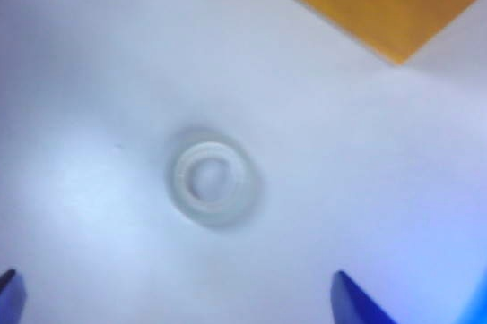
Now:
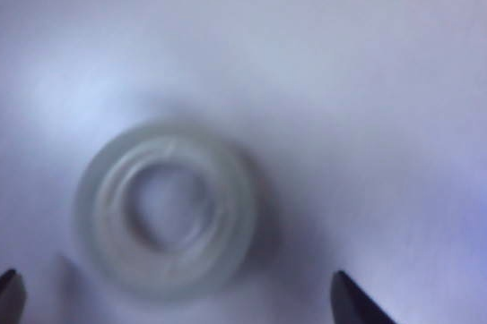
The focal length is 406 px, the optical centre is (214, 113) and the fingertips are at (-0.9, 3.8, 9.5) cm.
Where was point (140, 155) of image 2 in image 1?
[196, 152]
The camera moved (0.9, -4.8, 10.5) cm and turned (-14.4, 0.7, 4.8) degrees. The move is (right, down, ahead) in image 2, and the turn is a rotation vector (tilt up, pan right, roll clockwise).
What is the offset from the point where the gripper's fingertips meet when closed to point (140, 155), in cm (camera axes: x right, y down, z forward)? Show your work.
In image 1: (196, 152)
Lens distortion: small
Without the rotation = (196, 152) rotated by (14.4, -0.7, -4.8) degrees = (190, 51)
Shift in y = 51 - 155 = -104 px
Pixels from centre = 51 - 113 = -62 px
Depth = (focal length * move down - pixels from centre * move ahead) / shift = (406 * (-4.8) - (-62) * 10.5) / (-104) = (-1948.8 - (-651)) / (-104) = -1297.8 / (-104) = 12.5 cm
Right of the camera = (x - centre x) * depth / focal length = (140 - 214) * 12.5 / 406 = -2.3 cm
Down from the camera = (y - centre y) * depth / focal length = (155 - 113) * 12.5 / 406 = 1.3 cm
From the fingertips = (right, down, depth) - fingertips = (-2.3, 1.3, 12.5) - (-0.9, 3.8, 9.5) = (-1.4, -2.5, 3.0) cm
Between the fingers? no
